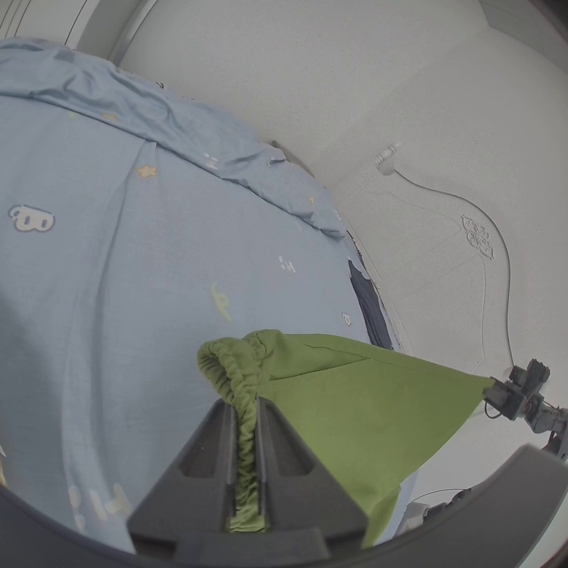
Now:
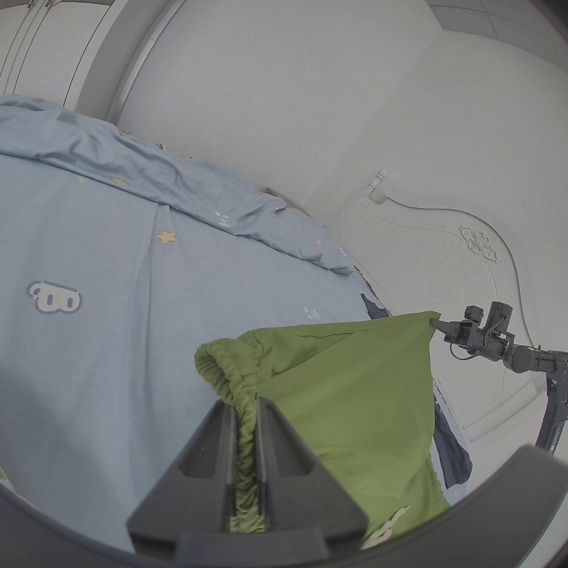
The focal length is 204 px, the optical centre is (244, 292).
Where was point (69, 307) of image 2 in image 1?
[43, 227]
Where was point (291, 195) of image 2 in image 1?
[298, 151]
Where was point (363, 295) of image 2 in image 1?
[351, 262]
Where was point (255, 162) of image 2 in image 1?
[264, 112]
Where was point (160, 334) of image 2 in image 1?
[121, 256]
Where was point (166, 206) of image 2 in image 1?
[153, 143]
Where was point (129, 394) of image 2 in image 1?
[83, 303]
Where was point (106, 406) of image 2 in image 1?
[61, 312]
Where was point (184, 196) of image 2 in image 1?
[173, 134]
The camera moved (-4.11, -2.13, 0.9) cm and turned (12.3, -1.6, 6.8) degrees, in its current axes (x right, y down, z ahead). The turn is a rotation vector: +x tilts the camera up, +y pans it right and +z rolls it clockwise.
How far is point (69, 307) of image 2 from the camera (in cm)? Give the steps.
In image 1: (43, 227)
Lens distortion: too large to triangulate
Depth by eye ≈ 14.9 cm
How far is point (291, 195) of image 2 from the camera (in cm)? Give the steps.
In image 1: (298, 151)
Lens distortion: too large to triangulate
Depth by eye ≈ 157.8 cm
